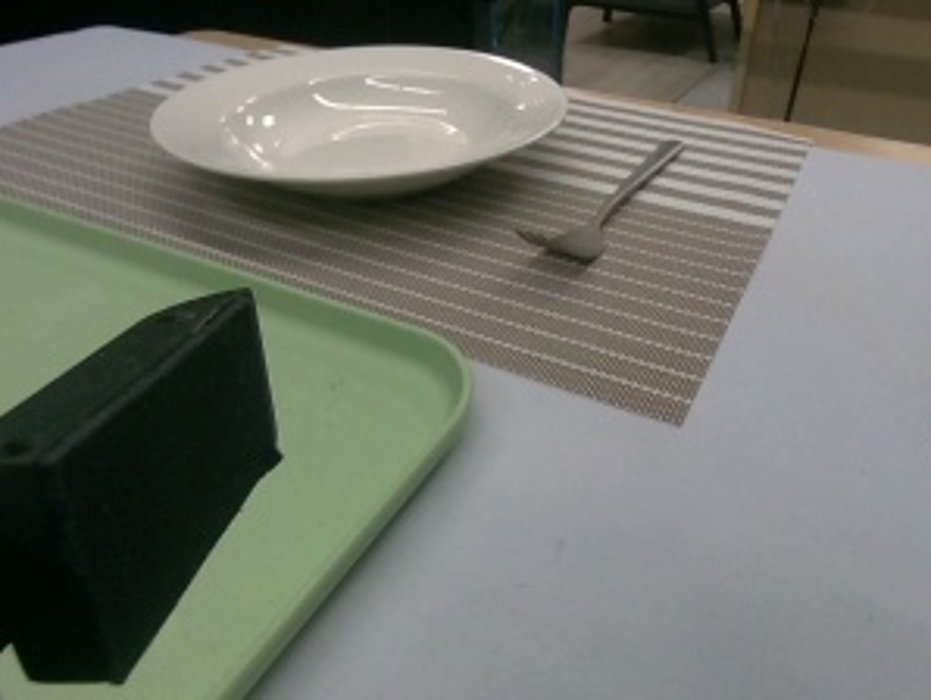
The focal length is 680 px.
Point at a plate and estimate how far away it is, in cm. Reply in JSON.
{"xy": [360, 120], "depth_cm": 41.6}
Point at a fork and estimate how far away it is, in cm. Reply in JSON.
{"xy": [582, 242], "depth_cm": 30.8}
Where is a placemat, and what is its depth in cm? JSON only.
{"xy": [607, 329], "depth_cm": 26.0}
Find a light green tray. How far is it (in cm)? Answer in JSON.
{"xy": [23, 285], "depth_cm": 26.9}
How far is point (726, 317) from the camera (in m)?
0.270
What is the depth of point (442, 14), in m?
1.499
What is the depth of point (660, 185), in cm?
37.1
